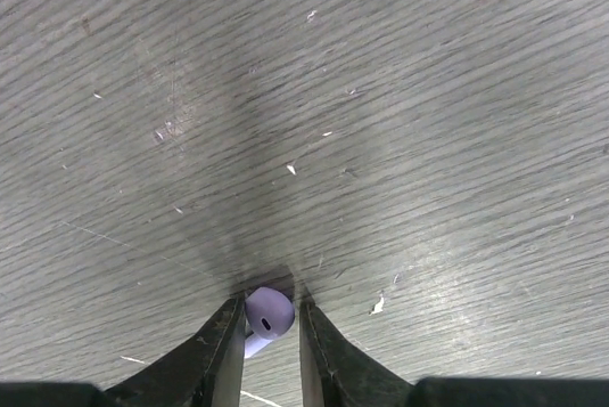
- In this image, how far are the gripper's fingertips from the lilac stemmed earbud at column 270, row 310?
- 0.7 cm
